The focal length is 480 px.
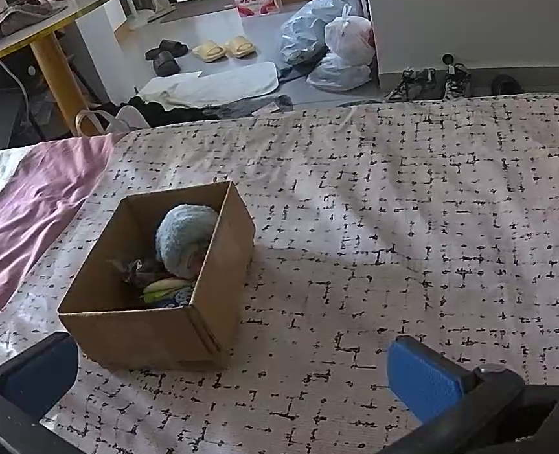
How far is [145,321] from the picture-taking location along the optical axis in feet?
1.411

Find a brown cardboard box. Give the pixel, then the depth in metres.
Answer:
(146,334), 0.444 metres

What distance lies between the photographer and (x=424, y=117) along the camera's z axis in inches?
29.89

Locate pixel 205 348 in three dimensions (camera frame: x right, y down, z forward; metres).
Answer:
(-0.068, 0.114, 0.444)

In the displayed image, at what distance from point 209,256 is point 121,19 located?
314.6cm

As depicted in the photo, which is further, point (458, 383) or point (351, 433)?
point (351, 433)

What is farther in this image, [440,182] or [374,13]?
[374,13]

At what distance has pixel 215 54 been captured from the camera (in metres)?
2.322

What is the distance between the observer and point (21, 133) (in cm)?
144.4

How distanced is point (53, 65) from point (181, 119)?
26.75 inches

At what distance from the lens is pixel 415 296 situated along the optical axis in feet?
1.676

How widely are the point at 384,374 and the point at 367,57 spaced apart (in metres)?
1.518

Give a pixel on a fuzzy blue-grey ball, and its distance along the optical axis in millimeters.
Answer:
[184,233], 533 millimeters

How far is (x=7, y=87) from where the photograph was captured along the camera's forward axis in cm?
143.1

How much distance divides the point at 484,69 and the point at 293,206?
132.8 cm

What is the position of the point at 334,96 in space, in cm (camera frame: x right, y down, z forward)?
(21.6, -49.8, 180.4)

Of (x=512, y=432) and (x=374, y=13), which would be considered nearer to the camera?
(x=512, y=432)

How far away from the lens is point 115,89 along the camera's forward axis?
6.647 feet

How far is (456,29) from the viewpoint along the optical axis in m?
1.561
